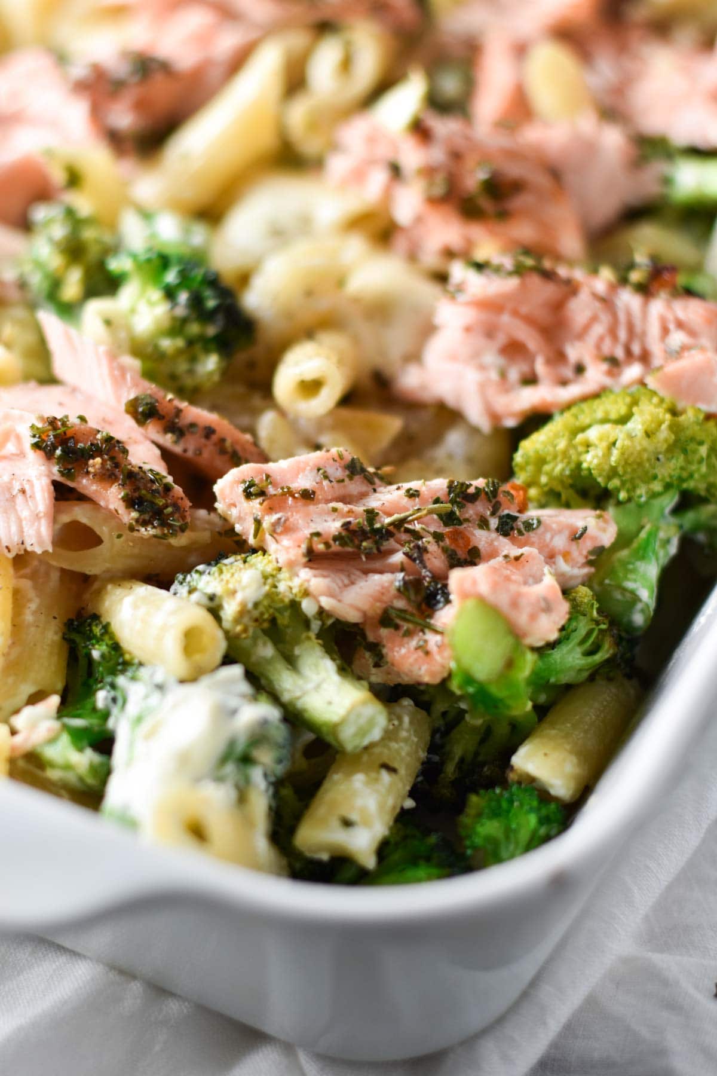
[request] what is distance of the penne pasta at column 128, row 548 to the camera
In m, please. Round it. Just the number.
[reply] 0.29
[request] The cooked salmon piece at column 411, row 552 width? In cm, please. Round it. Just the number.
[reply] 3
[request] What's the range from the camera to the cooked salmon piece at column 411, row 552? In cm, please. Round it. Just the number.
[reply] 27
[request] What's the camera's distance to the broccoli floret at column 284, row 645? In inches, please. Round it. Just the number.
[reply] 11
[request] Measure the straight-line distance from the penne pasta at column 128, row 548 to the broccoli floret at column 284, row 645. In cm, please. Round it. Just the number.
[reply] 4
